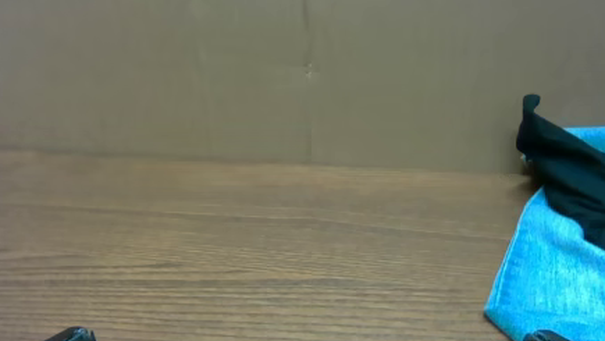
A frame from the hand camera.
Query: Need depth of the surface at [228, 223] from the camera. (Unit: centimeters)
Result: approx. 49.9 cm
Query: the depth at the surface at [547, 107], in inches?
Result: approx. 21.7 in
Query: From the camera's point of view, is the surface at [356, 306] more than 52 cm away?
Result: no
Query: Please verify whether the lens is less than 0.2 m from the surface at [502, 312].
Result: no
